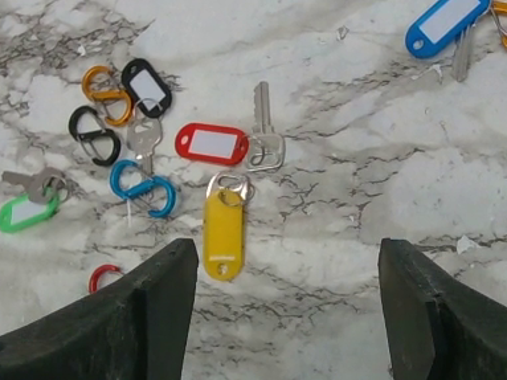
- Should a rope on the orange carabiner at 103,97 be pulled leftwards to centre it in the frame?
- no
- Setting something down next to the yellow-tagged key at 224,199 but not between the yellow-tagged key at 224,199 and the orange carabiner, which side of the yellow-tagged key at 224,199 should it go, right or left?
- right
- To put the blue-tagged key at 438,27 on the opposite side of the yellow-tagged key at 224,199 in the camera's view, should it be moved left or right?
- left
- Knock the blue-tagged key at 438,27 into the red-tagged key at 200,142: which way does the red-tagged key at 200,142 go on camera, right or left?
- left
